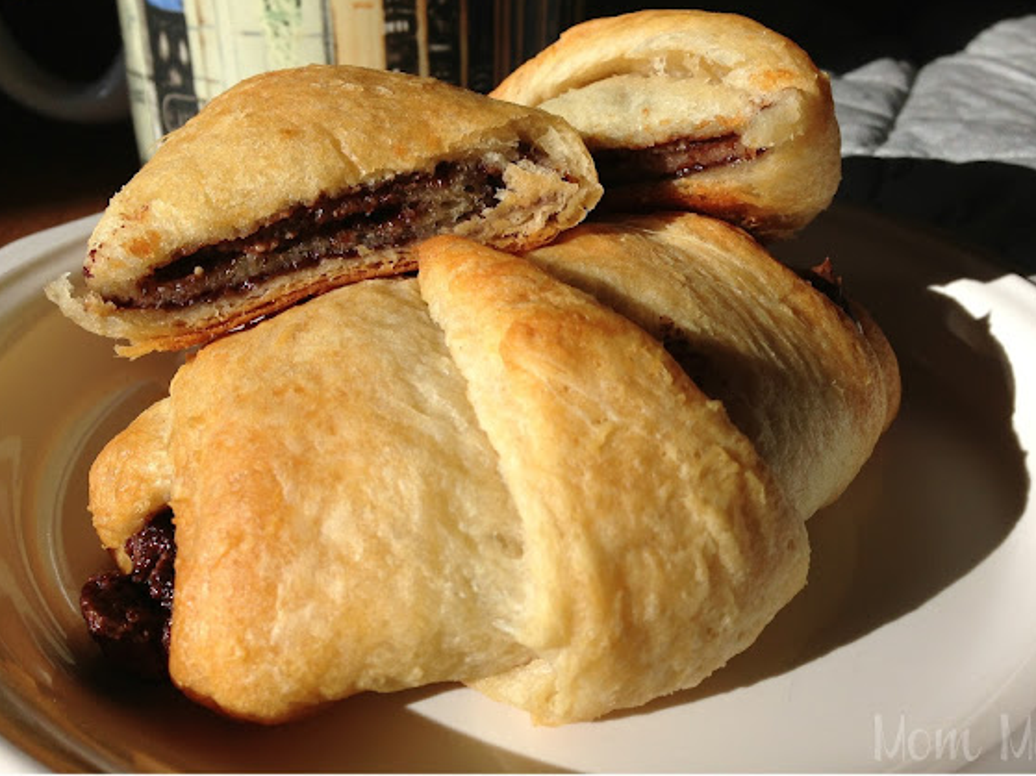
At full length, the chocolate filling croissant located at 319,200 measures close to 7.0 centimetres.
